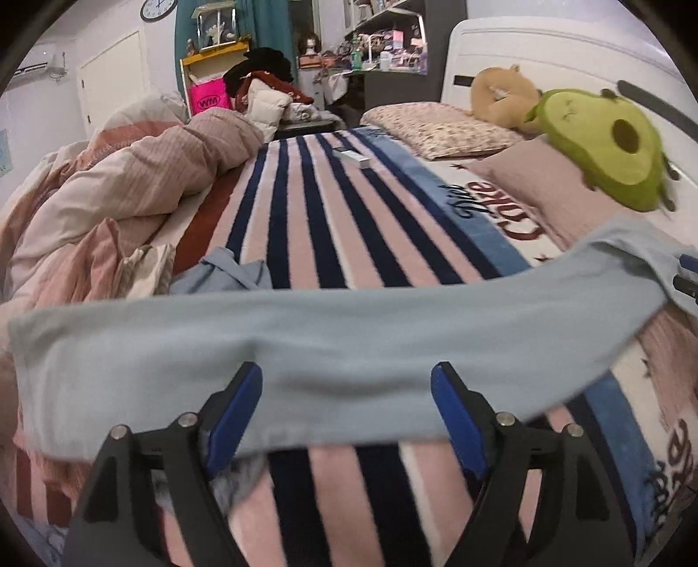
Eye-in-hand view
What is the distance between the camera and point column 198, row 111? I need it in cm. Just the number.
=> 170.6
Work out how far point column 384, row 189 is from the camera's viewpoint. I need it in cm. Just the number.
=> 50.3
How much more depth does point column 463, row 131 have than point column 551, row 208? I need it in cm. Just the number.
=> 25.7
